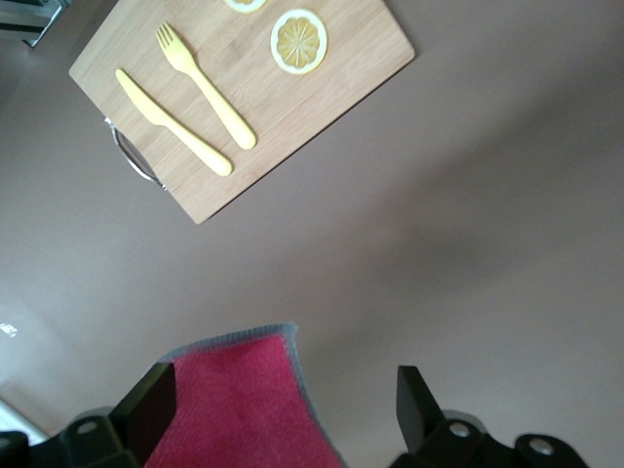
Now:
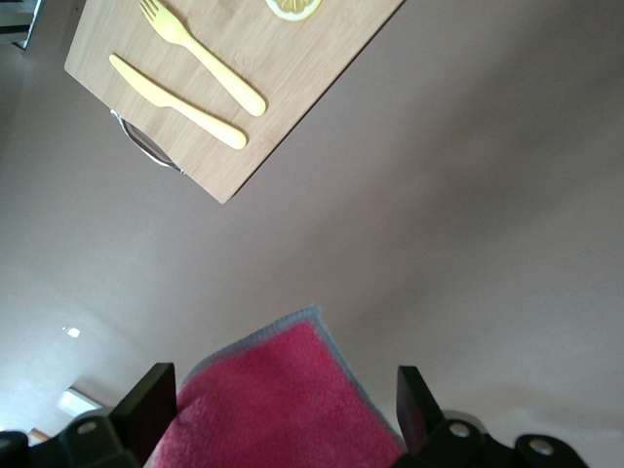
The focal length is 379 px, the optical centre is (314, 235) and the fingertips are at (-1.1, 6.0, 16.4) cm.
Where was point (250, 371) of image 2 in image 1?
[219, 370]
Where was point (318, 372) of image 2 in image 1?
[278, 384]
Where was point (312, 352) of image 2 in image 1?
[277, 364]
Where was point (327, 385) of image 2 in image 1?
[283, 397]
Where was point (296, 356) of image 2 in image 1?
[263, 364]
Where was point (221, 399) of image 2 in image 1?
[191, 392]
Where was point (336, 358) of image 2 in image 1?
[296, 374]
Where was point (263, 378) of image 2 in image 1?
[229, 379]
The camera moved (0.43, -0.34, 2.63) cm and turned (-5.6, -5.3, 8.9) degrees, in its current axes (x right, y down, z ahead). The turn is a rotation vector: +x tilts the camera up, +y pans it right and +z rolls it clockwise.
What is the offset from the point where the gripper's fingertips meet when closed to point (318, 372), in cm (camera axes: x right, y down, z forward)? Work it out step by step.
Same point in image 1: (278, 384)
Lens distortion: small
Without the rotation = (278, 384) rotated by (5.6, 5.3, -8.9) degrees = (333, 344)
Parallax in y = 344 - 372 = -28 px
Pixels from centre = 344 - 235 = 109 px
Depth = (focal length * move down - pixels from centre * move ahead) / parallax = (379 * (-0.34) - 109 * 2.63) / (-28) = (-128.86 - 286.67) / (-28) = -415.53 / (-28) = 14.8 cm
Right of the camera = (x - centre x) * depth / focal length = (318 - 314) * 14.8 / 379 = 0.2 cm
Down from the camera = (y - centre y) * depth / focal length = (372 - 235) * 14.8 / 379 = 5.3 cm
Offset = (right, down, depth) - fingertips = (0.2, 5.3, 14.8) - (-1.1, 6.0, 16.4) = (1.3, -0.7, -1.6) cm
Would the fingertips close on that exact spot? yes
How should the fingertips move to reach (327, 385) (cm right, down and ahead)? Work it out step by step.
Same point in image 1: (283, 397)
Lens distortion: small
Without the rotation = (283, 397) rotated by (5.6, 5.3, -8.9) degrees = (340, 355)
Parallax in y = 355 - 385 = -30 px
Pixels from centre = 355 - 235 = 120 px
Depth = (focal length * move down - pixels from centre * move ahead) / parallax = (379 * (-0.34) - 120 * 2.63) / (-30) = (-128.86 - 315.6) / (-30) = -444.46 / (-30) = 14.8 cm
Right of the camera = (x - centre x) * depth / focal length = (327 - 314) * 14.8 / 379 = 0.5 cm
Down from the camera = (y - centre y) * depth / focal length = (385 - 235) * 14.8 / 379 = 5.9 cm
Offset = (right, down, depth) - fingertips = (0.5, 5.9, 14.8) - (-1.1, 6.0, 16.4) = (1.6, -0.1, -1.6) cm
Would the fingertips close on that exact spot? yes
